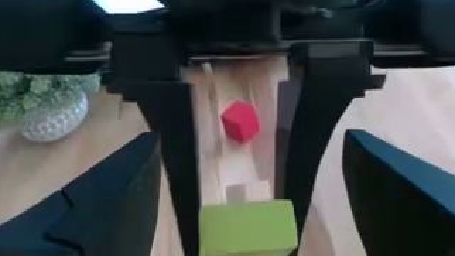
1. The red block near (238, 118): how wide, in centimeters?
4.0cm
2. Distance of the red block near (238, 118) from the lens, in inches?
20.2in
